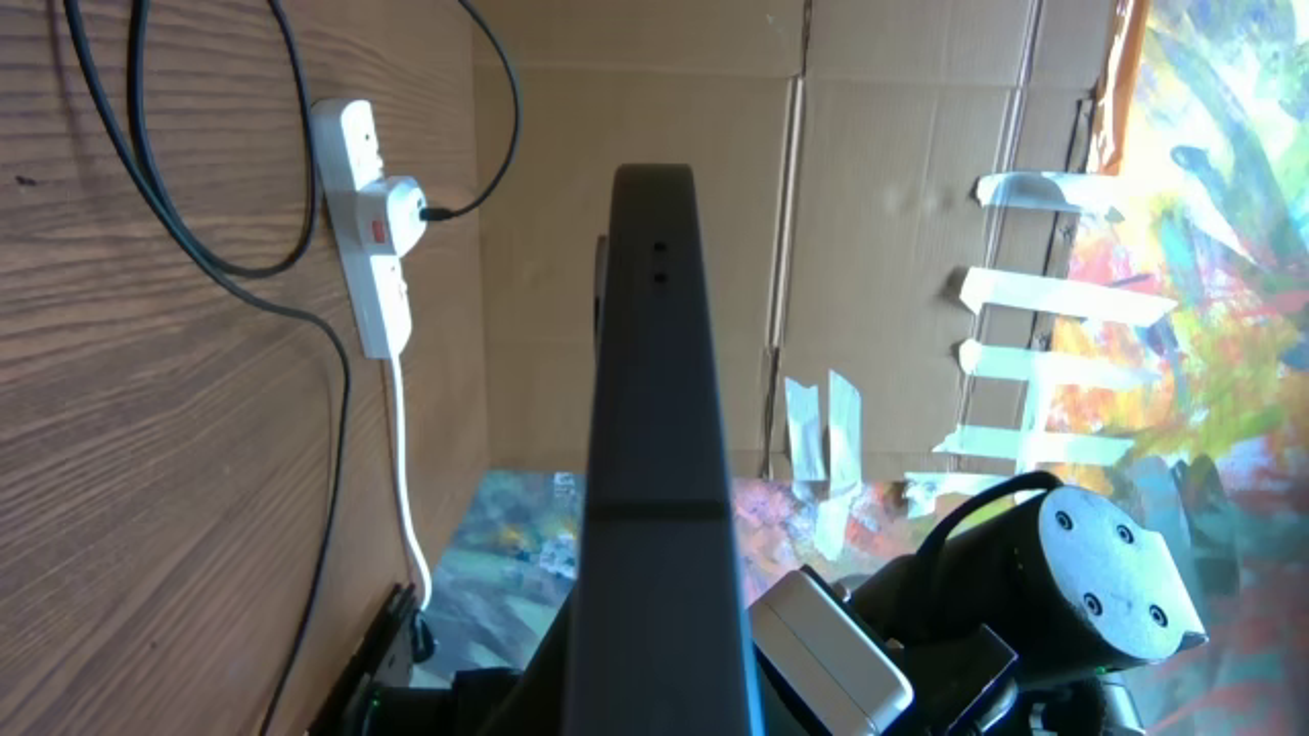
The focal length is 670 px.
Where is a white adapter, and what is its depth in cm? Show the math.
Location: (375, 201)
Edge pixels: (336, 234), (418, 214)
Span in pixels = sqrt((418 - 336)**2 + (234 - 214)**2) = 84 px
Real span ~ 6.2 cm
Depth = focal length * real span / span in pixels = 670 * 6.2 / 84 = 49.5 cm
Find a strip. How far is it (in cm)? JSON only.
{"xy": [992, 287], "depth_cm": 100.2}
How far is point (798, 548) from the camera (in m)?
1.159
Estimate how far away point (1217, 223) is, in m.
0.989
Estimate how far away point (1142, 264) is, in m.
1.002
